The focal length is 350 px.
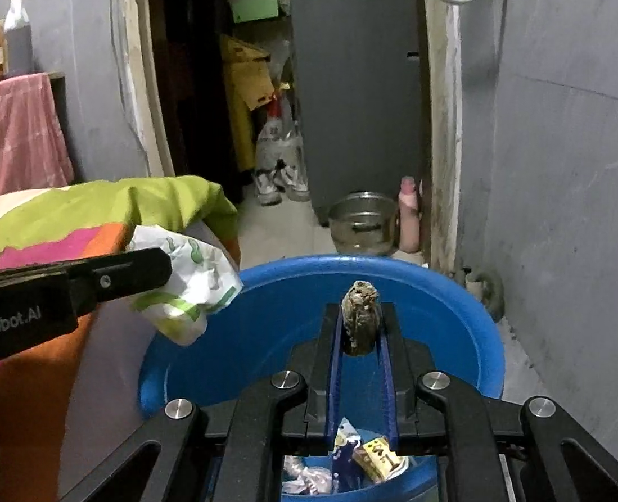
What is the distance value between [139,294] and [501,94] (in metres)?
0.77

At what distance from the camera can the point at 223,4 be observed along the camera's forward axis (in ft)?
4.53

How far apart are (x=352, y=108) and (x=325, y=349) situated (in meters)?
1.07

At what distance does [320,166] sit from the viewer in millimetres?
1139

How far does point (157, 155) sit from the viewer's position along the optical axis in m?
0.78

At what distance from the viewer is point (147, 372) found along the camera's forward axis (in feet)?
0.74

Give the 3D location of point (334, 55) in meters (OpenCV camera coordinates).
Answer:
(0.065, -0.604, 0.948)

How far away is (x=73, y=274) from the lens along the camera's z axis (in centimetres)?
11.1

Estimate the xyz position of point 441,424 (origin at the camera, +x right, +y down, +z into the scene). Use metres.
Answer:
(0.027, 0.039, 0.065)

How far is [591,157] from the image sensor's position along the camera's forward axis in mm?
372

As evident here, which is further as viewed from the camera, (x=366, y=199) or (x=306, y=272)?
(x=366, y=199)

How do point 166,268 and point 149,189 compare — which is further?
point 149,189

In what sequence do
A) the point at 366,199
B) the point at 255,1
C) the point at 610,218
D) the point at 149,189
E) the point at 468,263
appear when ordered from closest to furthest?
the point at 149,189
the point at 610,218
the point at 468,263
the point at 366,199
the point at 255,1

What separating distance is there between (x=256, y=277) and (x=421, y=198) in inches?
28.87

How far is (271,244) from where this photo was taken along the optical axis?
1240 mm

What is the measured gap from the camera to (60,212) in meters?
0.33

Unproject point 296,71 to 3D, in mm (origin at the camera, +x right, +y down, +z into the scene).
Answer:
(-53, -554, 975)

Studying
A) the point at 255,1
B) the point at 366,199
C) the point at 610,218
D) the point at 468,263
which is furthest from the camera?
the point at 255,1

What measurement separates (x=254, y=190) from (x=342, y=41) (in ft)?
2.98

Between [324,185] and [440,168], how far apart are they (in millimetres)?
473

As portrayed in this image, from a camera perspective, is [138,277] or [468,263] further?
[468,263]

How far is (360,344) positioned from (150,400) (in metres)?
0.18

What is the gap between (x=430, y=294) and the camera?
0.30 meters
